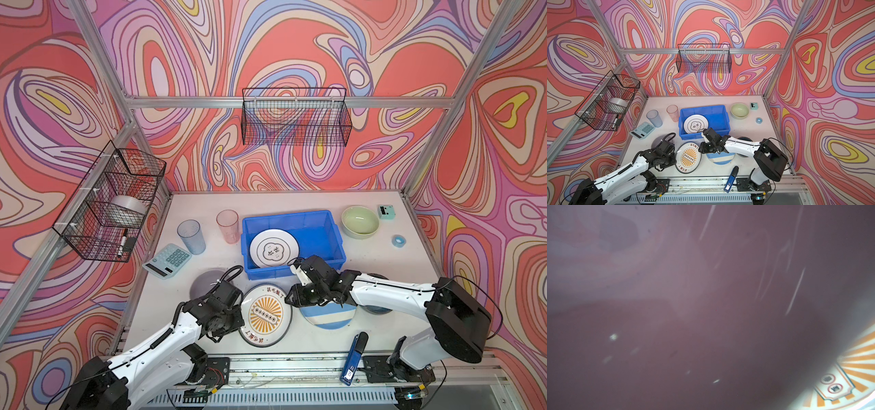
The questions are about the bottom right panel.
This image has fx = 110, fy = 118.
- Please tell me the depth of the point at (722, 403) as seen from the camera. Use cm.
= 6.1
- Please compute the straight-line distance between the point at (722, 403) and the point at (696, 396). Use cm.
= 1.5
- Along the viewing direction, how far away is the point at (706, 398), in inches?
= 3.4
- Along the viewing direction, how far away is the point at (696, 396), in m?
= 0.062
